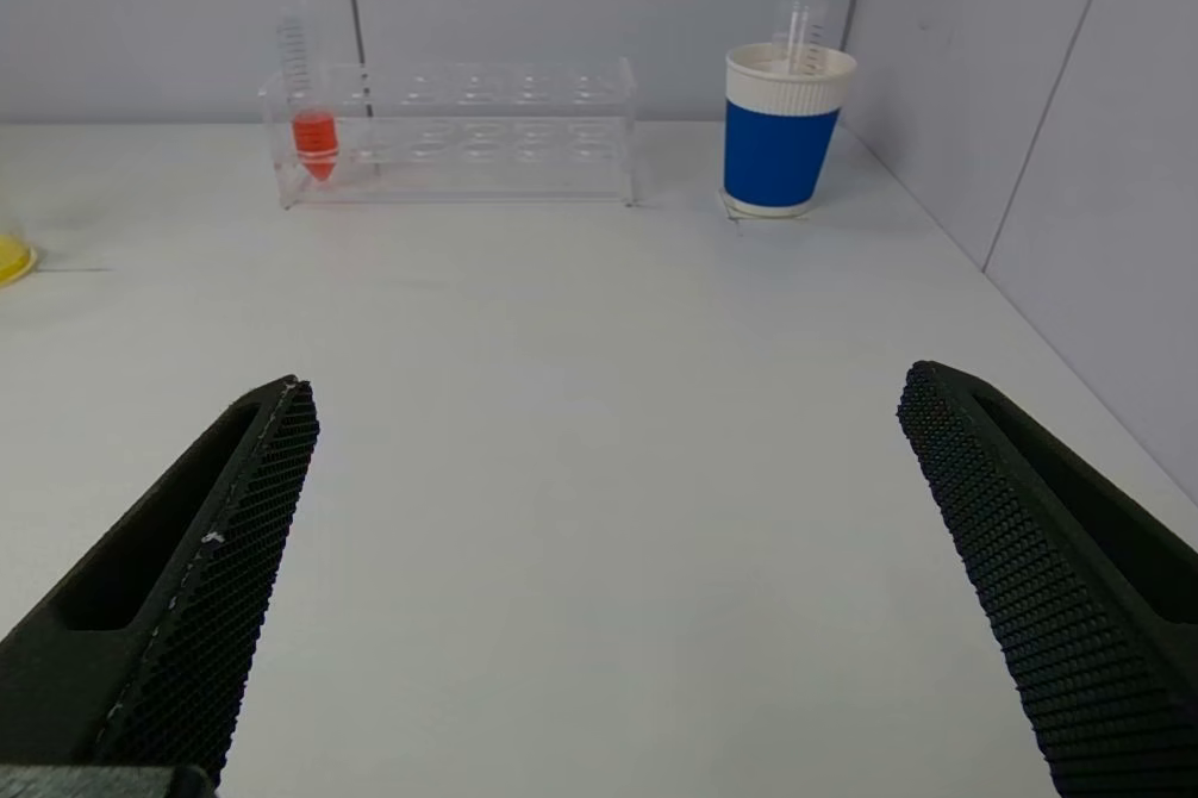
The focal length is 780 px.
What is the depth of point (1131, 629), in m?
0.074
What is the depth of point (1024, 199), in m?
0.407
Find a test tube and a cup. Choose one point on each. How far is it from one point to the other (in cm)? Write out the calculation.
Test tube: at (799, 56), depth ~ 48.9 cm
Cup: at (784, 104), depth ~ 44.9 cm
Offset across the image ~ 5.2 cm
Depth offset = 48.9 - 44.9 = 4.0 cm
Distance = sqrt(offset across the image**2 + depth offset**2) = sqrt(5.2**2 + 4.0**2) = 6.6 cm
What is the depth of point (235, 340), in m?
0.394
